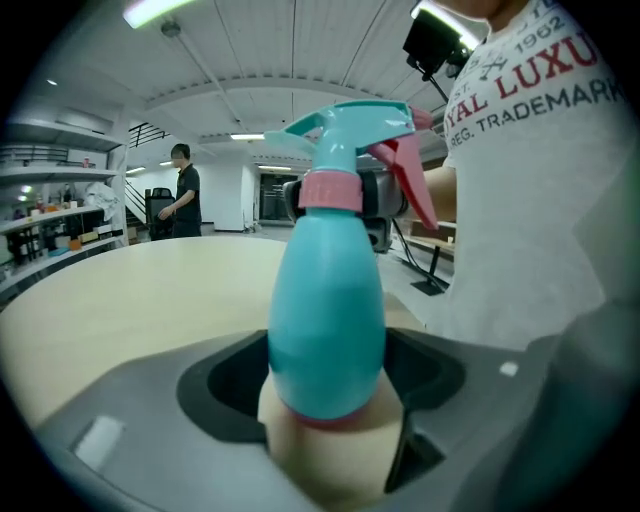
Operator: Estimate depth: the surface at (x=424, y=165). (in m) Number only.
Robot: 3.08
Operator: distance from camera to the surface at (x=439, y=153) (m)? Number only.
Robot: 2.50
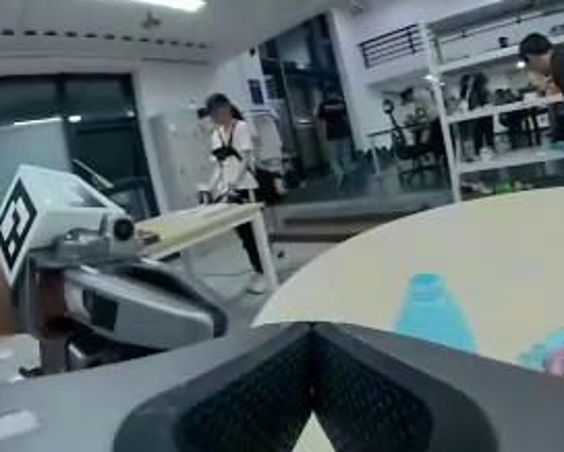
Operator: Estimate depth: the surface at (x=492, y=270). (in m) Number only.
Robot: 0.47
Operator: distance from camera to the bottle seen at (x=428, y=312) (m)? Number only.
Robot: 0.21
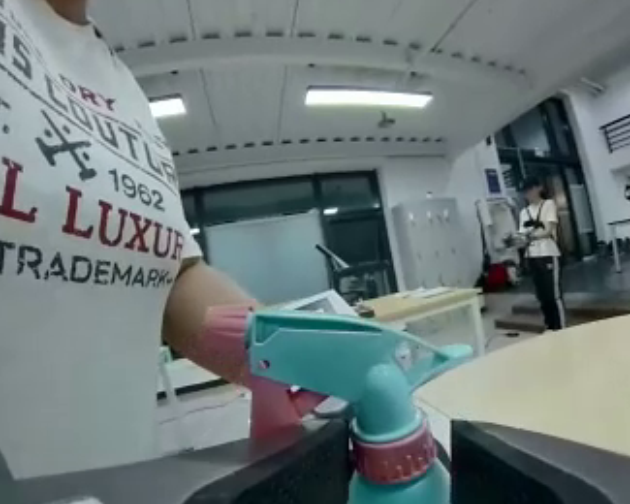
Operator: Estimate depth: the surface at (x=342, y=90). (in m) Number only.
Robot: 2.29
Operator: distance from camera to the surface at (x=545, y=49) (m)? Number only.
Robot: 2.00
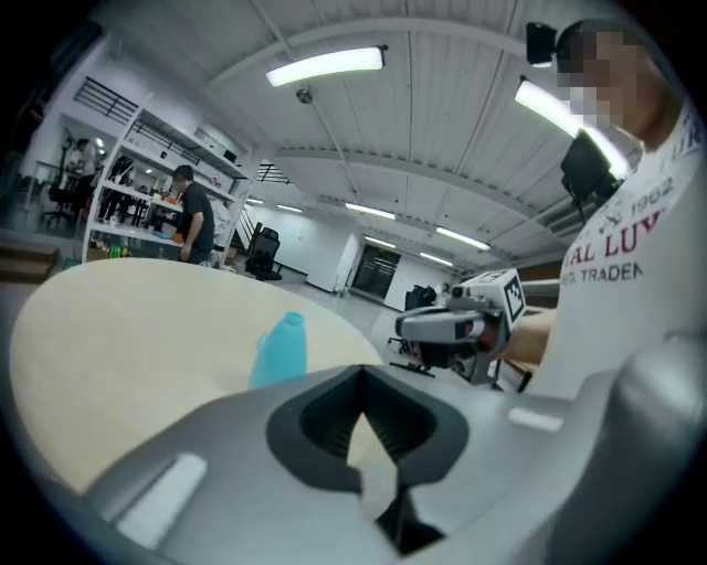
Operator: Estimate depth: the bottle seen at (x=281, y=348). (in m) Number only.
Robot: 0.19
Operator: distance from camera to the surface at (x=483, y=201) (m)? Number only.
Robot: 2.25
